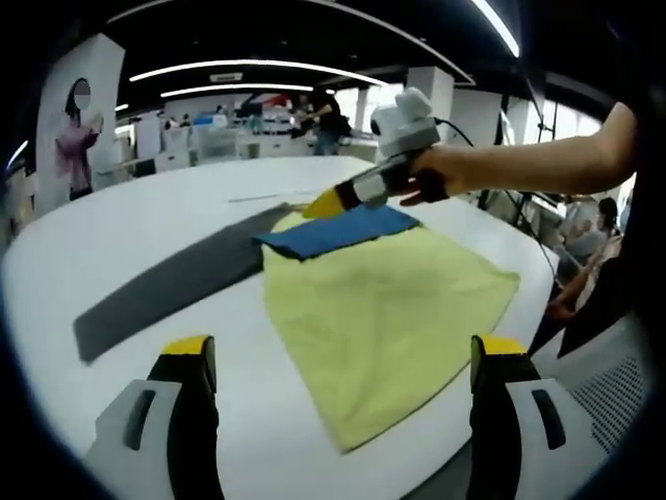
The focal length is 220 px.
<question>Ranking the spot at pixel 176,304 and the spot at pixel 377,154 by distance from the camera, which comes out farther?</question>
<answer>The spot at pixel 377,154.</answer>
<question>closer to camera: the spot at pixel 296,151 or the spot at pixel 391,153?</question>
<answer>The spot at pixel 391,153.</answer>
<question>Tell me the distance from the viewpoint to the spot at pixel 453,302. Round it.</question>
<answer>About 25 centimeters.</answer>
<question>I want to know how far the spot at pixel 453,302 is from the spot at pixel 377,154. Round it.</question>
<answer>About 302 centimeters.</answer>
